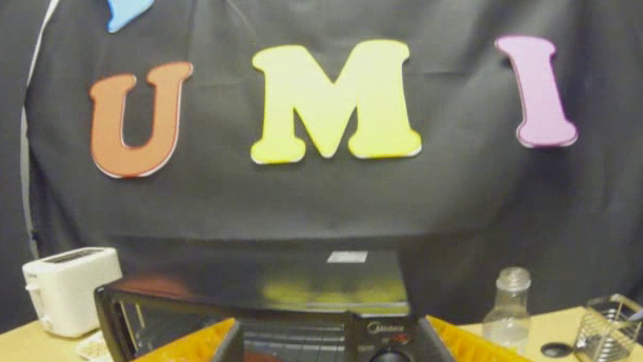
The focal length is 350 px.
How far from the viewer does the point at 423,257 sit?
647 mm

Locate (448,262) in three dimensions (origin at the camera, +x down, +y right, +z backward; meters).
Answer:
(0.188, 0.261, -0.639)

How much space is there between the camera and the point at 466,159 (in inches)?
25.41

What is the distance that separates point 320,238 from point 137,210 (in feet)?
1.399

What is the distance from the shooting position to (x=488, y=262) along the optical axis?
24.63 inches

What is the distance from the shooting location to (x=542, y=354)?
0.377m

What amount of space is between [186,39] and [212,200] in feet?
1.499

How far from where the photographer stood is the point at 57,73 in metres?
0.696

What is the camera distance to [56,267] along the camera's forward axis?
47.0 cm

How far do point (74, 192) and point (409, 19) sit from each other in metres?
0.945

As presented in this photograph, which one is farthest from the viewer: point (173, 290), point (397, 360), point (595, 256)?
point (595, 256)

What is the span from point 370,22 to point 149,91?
0.556 m

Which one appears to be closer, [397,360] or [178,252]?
[397,360]

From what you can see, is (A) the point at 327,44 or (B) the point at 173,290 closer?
(B) the point at 173,290

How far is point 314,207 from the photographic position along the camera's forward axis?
0.689 meters

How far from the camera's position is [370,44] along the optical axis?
69.7cm

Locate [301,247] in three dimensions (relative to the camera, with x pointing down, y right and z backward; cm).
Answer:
(15.5, -4.1, -67.8)

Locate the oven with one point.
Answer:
(323,355)
